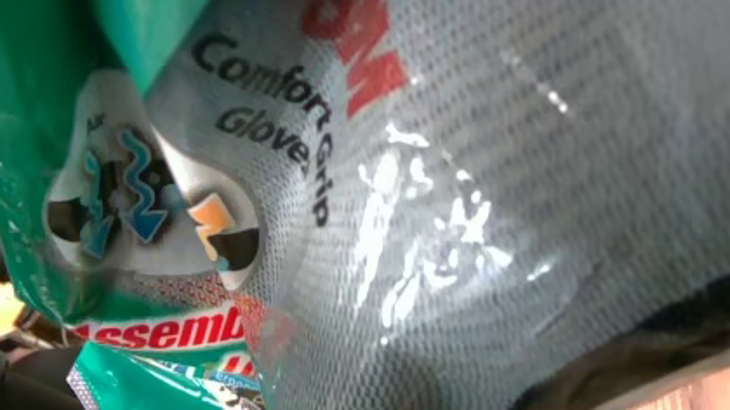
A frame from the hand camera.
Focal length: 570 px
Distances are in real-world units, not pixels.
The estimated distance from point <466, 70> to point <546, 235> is 0.8 inches.
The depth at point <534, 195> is 2.4 inches.
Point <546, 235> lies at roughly 2.4 inches from the camera.
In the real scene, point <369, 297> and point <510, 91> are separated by 1.1 inches, point to point.
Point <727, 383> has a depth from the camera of 12.1 inches.
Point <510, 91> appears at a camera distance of 2.4 inches.
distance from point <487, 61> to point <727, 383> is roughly 13.0 inches
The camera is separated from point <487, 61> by 2.4 inches.
